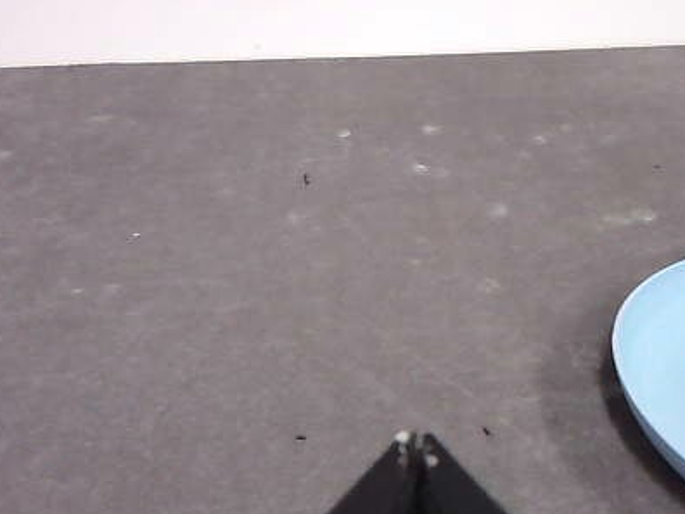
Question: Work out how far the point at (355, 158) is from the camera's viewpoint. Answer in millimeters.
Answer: 548 mm

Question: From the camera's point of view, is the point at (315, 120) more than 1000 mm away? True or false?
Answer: False

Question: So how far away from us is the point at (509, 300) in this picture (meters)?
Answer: 0.385 m

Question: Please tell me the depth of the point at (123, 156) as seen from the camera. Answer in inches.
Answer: 22.2 in

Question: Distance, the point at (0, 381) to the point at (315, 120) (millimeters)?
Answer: 334 mm

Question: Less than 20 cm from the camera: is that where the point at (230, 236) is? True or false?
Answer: False

